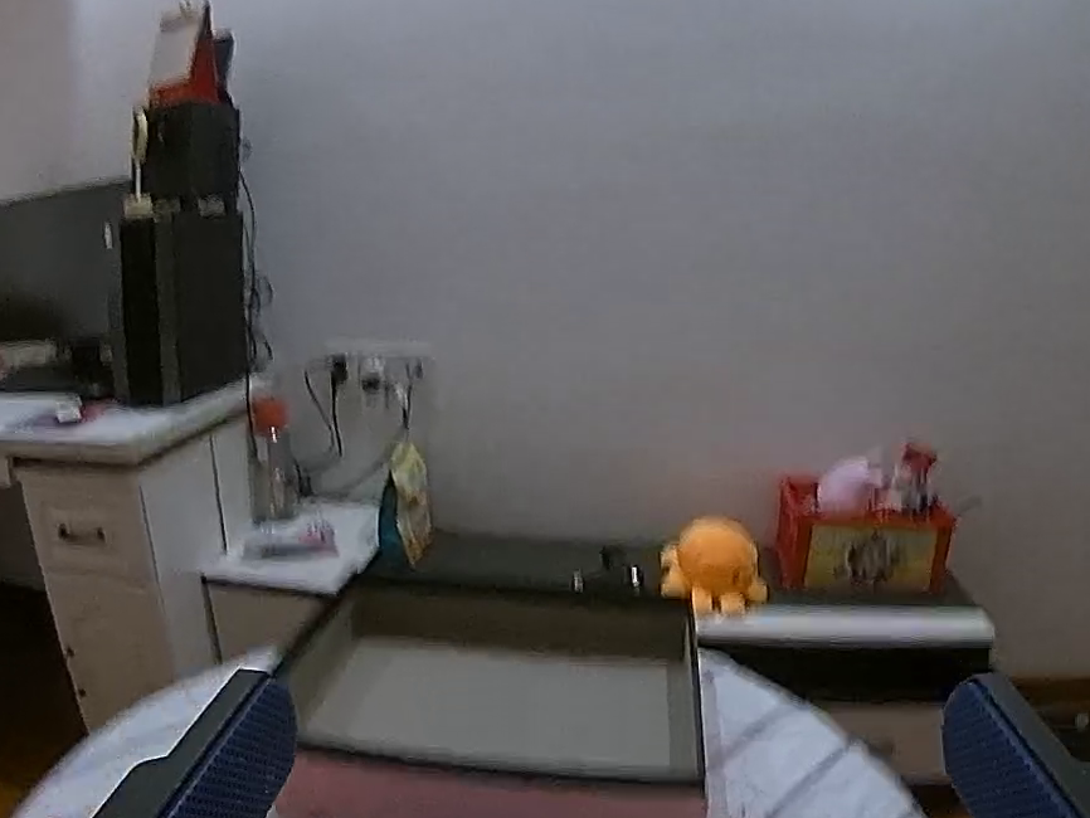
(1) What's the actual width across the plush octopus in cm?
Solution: approximately 16.5 cm
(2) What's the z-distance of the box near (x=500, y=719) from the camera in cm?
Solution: approximately 51.2 cm
